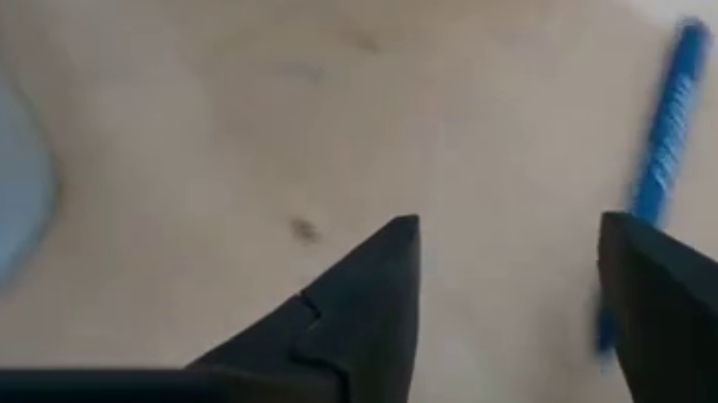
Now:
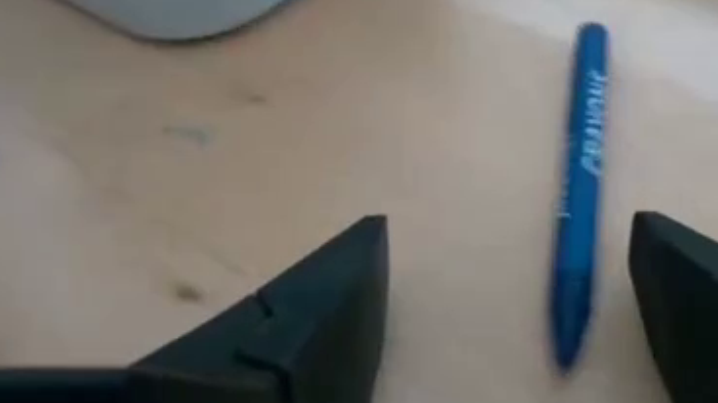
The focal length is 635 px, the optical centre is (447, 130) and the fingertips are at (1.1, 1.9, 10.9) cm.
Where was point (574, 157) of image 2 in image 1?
[647, 164]
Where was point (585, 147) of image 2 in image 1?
[660, 157]
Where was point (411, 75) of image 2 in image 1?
[514, 43]
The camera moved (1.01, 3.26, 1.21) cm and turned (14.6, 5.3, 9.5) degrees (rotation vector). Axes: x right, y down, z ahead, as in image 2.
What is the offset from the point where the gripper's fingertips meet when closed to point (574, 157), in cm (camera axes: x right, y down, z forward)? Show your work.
Match in image 1: (647, 164)
Lens distortion: small
Without the rotation = (647, 164) rotated by (-14.6, -5.3, -9.5) degrees = (607, 298)
Shift in y = 298 - 157 = 141 px
Pixels from centre = 298 - 130 = 168 px
Depth = (focal length * move down - pixels from centre * move ahead) / shift = (635 * 3.26 - 168 * 1.21) / 141 = (2070.1 - 203.28) / 141 = 1866.82 / 141 = 13.2 cm
Right of the camera = (x - centre x) * depth / focal length = (574 - 447) * 13.2 / 635 = 2.6 cm
Down from the camera = (y - centre y) * depth / focal length = (157 - 130) * 13.2 / 635 = 0.6 cm
From the fingertips = (right, down, depth) - fingertips = (2.6, 0.6, 13.2) - (1.1, 1.9, 10.9) = (1.5, -1.3, 2.3) cm
Would closing now pinch that exact spot? no
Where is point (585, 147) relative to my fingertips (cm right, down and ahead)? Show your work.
Match in image 1: (660, 157)
Lens distortion: small
Without the rotation = (660, 157) rotated by (-14.6, -5.3, -9.5) degrees = (618, 289)
Shift in y = 289 - 147 = 142 px
Pixels from centre = 289 - 130 = 159 px
Depth = (focal length * move down - pixels from centre * move ahead) / shift = (635 * 3.26 - 159 * 1.21) / 142 = (2070.1 - 192.39) / 142 = 1877.71 / 142 = 13.2 cm
Right of the camera = (x - centre x) * depth / focal length = (585 - 447) * 13.2 / 635 = 2.9 cm
Down from the camera = (y - centre y) * depth / focal length = (147 - 130) * 13.2 / 635 = 0.4 cm
From the fingertips = (right, down, depth) - fingertips = (2.9, 0.4, 13.2) - (1.1, 1.9, 10.9) = (1.8, -1.5, 2.3) cm
Would closing now pinch that exact spot? no
